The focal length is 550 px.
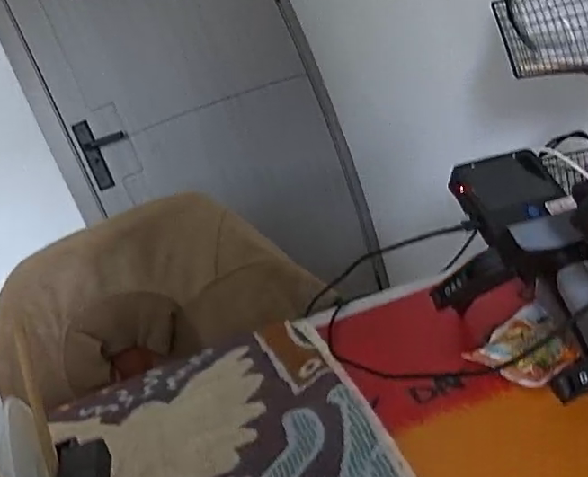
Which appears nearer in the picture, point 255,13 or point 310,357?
point 310,357

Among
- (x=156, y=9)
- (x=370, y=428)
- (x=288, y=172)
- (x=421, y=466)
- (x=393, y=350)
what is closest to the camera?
(x=421, y=466)

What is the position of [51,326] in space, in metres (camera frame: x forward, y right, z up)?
(0.744, -0.350, -0.120)

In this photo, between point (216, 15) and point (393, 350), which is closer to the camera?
point (393, 350)

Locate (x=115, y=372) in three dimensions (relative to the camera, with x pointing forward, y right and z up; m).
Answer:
(0.731, -0.249, -0.185)

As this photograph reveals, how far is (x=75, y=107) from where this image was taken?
5.321 feet

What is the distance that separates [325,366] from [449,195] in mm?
867

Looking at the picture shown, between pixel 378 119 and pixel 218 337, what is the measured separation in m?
0.968

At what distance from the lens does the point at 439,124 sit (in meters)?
1.161

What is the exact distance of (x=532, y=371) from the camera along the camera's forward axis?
0.382m

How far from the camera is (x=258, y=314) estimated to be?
670 mm

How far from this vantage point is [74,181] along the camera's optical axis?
1657 millimetres

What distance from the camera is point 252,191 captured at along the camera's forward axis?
71.14 inches

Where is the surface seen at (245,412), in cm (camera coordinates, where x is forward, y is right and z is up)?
(44.6, -4.0, -14.5)

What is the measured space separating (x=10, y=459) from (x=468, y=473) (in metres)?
0.264

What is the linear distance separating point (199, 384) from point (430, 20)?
32.96 inches

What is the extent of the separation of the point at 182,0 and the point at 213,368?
1447 mm

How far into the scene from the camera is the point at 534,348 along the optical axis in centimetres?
40.2

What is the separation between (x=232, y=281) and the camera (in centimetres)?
69.0

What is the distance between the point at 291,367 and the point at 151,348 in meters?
0.314

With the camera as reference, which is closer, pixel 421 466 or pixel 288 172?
pixel 421 466

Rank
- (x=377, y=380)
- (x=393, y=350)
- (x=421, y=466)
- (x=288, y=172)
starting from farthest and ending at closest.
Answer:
(x=288, y=172) > (x=393, y=350) > (x=377, y=380) > (x=421, y=466)

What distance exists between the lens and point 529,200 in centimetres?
42.4
